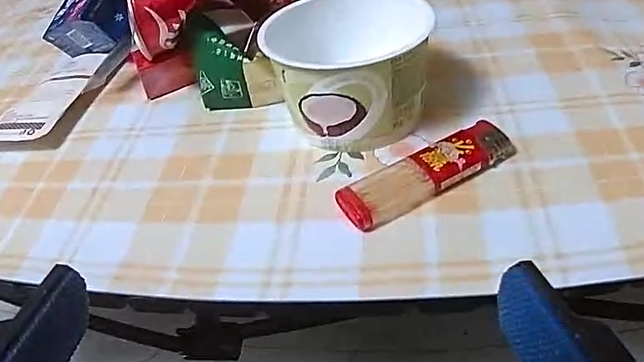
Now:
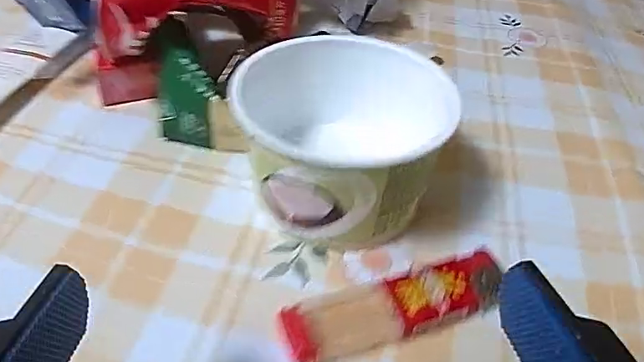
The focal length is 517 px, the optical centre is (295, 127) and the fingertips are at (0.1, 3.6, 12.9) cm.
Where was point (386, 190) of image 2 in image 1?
[394, 83]
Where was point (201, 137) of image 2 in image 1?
[240, 97]
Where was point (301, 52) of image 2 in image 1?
[304, 7]
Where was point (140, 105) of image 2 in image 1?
[180, 92]
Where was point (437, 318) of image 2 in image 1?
[459, 173]
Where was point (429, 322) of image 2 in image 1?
[453, 177]
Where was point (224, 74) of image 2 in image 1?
[248, 44]
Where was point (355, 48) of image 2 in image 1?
out of view
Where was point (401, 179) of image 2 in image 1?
[404, 73]
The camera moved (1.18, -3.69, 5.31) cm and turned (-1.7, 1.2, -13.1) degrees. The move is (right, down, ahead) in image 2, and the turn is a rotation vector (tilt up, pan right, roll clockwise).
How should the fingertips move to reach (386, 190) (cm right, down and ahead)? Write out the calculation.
Same point in image 1: (394, 83)
Lens distortion: small
Corrected for the turn = (394, 83) rotated by (1.7, -1.2, 13.1) degrees = (392, 90)
Disparity in y = 90 - 190 = -100 px
Pixels from centre = 90 - 127 = -37 px
Depth = (focal length · move down - pixels from centre · move ahead) / disparity = (517 · (-3.69) - (-37) · 5.31) / (-100) = (-1907.73 - (-196.47)) / (-100) = -1711.26 / (-100) = 17.1 cm
Right of the camera = (x - centre x) · depth / focal length = (386 - 295) · 17.1 / 517 = 3.0 cm
Down from the camera = (y - centre y) · depth / focal length = (190 - 127) · 17.1 / 517 = 2.1 cm
Offset = (right, down, depth) - fingertips = (3.0, 2.1, 17.1) - (0.1, 3.6, 12.9) = (2.9, -1.5, 4.2) cm
Would closing now pinch that exact spot? no
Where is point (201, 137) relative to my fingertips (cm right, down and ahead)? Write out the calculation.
Same point in image 1: (240, 97)
Lens distortion: small
Corrected for the turn = (240, 97) rotated by (1.7, -1.2, 13.1) degrees = (239, 69)
Disparity in y = 69 - 137 = -68 px
Pixels from centre = 69 - 127 = -58 px
Depth = (focal length · move down - pixels from centre · move ahead) / disparity = (517 · (-3.69) - (-58) · 5.31) / (-68) = (-1907.73 - (-307.98)) / (-68) = -1599.75 / (-68) = 23.5 cm
Right of the camera = (x - centre x) · depth / focal length = (201 - 295) · 23.5 / 517 = -4.3 cm
Down from the camera = (y - centre y) · depth / focal length = (137 - 127) · 23.5 / 517 = 0.5 cm
Offset = (right, down, depth) - fingertips = (-4.3, 0.5, 23.5) - (0.1, 3.6, 12.9) = (-4.4, -3.1, 10.6) cm
Would closing now pinch that exact spot? no
